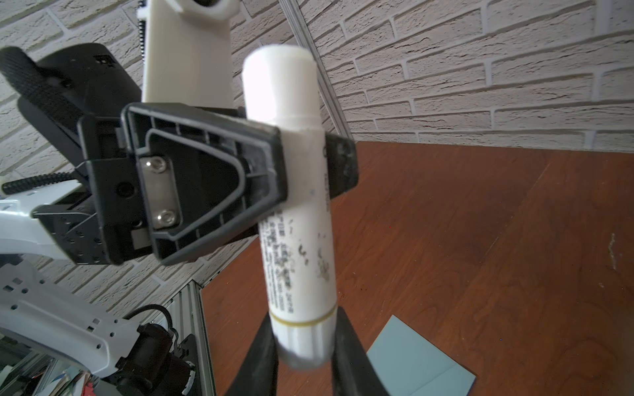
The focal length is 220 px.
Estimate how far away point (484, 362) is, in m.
0.25
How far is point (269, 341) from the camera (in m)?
0.07
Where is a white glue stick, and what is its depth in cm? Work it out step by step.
Location: (280, 68)
Edge pixels: (276, 45), (312, 368)
Apparent size = √((312 - 276)² + (368 - 45)²) = 325 px
Actual size ≈ 9.0 cm
Distance from the camera = focal length · actual size / apparent size = 220 · 9.0 / 325 = 6.1 cm
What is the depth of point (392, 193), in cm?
53.6
